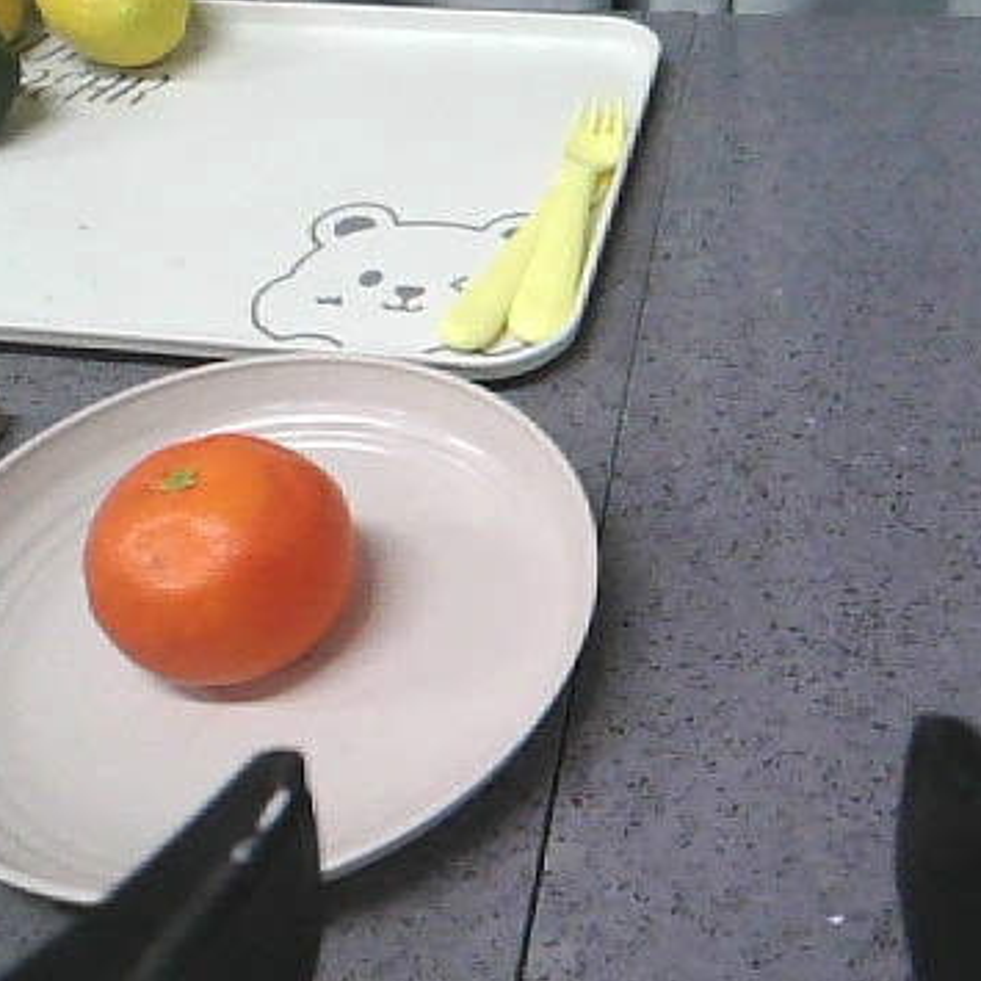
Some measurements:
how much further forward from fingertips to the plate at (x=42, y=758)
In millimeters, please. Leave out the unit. 215
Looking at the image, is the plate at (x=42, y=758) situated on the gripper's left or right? left
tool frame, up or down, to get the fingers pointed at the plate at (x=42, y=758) down
